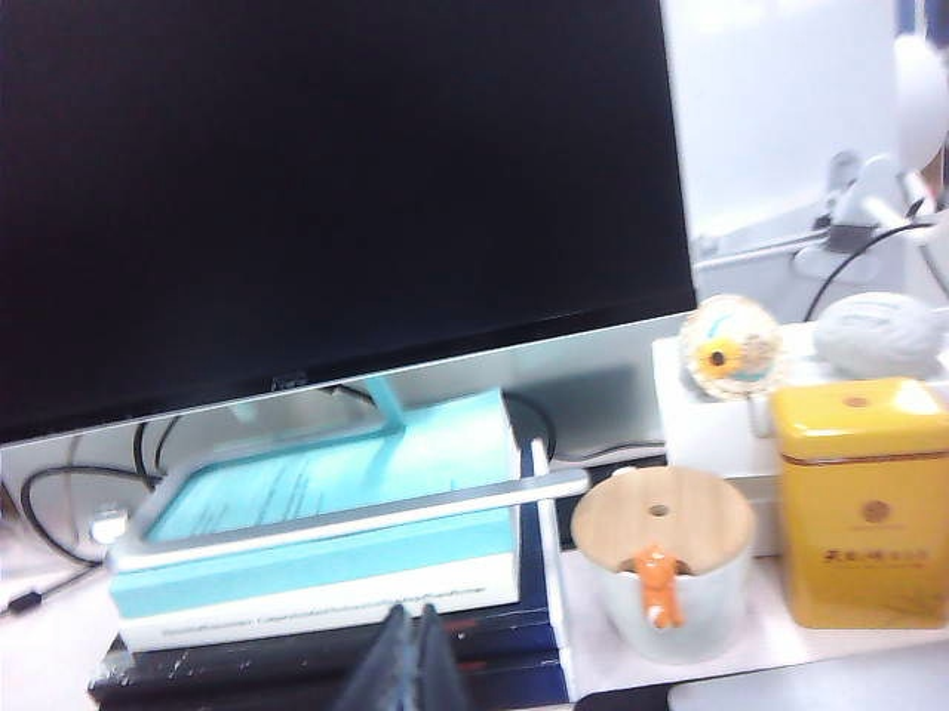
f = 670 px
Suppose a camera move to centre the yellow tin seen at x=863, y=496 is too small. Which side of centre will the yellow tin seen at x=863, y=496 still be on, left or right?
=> right
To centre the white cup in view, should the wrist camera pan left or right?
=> right
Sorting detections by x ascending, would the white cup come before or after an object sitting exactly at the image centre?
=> after
